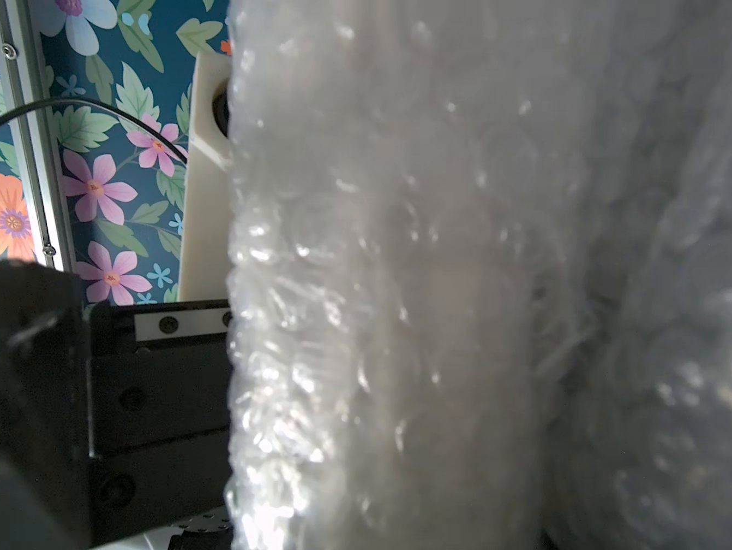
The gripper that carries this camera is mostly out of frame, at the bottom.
> Shift the hand to face the bubble wrap at pixel 411,112: how much over and up or down?
0.5 cm to the right and 8.9 cm up
